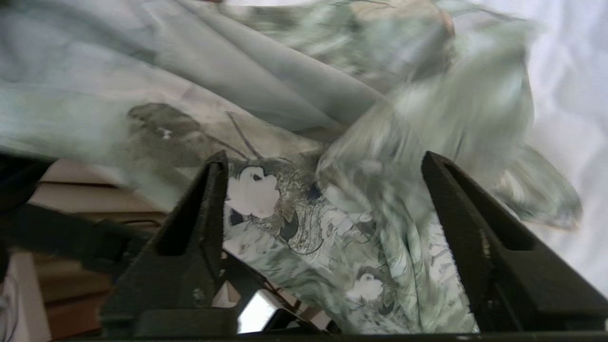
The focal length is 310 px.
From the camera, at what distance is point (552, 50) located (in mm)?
327

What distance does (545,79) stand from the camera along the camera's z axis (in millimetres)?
326

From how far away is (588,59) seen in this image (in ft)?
1.00

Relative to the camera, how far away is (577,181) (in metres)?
0.31

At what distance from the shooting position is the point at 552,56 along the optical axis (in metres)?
0.33

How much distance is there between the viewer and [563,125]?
12.79 inches

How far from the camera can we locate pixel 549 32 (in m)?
0.33

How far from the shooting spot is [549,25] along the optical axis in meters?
0.33

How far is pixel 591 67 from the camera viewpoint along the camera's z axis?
303mm
